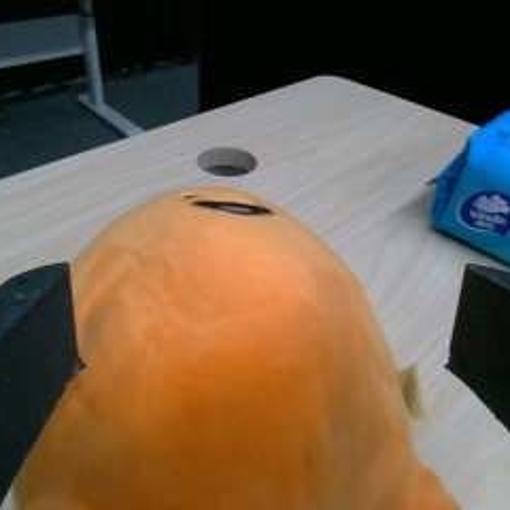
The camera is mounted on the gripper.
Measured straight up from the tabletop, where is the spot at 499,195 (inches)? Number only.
1.7

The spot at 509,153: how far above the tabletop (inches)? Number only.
2.6

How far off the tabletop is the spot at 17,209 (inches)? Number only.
0.0

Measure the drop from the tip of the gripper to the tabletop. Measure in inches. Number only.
4.3

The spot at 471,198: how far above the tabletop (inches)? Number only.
1.4

